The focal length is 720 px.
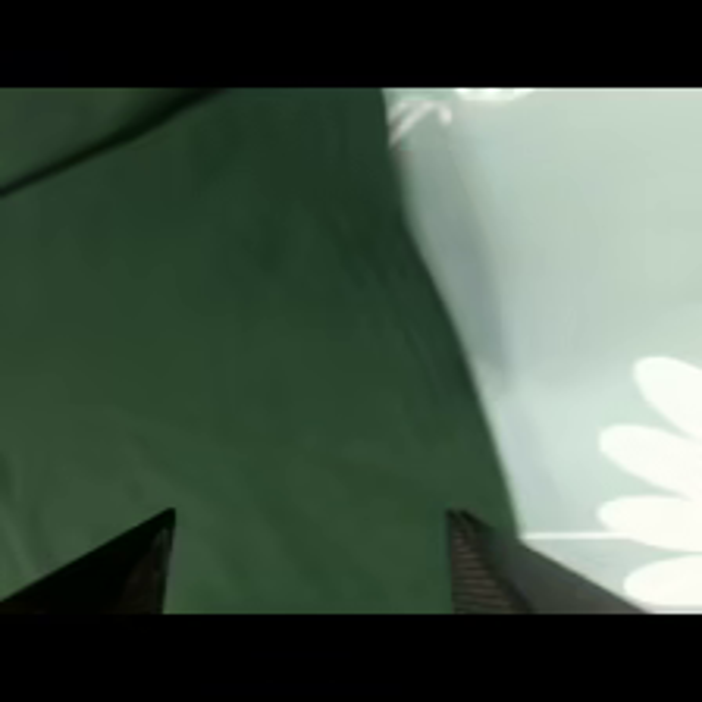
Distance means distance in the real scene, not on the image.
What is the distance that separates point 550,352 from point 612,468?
0.117 feet

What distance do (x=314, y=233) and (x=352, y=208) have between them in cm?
1.5

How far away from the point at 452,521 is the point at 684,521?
6.0 cm

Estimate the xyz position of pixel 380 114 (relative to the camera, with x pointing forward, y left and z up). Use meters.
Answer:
(0.191, -0.020, 0.073)

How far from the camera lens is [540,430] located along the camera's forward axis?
0.200m

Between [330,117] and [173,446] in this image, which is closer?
[330,117]

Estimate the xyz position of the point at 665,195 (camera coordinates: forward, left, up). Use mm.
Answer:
(161, -81, 43)

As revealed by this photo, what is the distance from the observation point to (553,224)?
0.586 feet

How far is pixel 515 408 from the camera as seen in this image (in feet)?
0.661

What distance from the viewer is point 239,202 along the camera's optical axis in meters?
0.225

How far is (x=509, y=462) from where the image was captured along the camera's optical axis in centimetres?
20.8

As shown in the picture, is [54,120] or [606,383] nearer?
[606,383]

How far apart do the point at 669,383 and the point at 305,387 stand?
4.21 inches

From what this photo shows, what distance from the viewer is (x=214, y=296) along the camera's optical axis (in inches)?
9.56

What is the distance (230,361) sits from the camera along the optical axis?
9.81 inches

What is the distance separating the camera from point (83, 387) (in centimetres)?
29.5

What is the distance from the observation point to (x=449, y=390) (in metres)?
0.209

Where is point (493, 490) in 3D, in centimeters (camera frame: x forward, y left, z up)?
(21.4, -5.6, -3.0)

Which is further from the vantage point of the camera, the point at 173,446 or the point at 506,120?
the point at 173,446

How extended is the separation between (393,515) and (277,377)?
6.0cm

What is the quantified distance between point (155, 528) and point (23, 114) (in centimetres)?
17.1
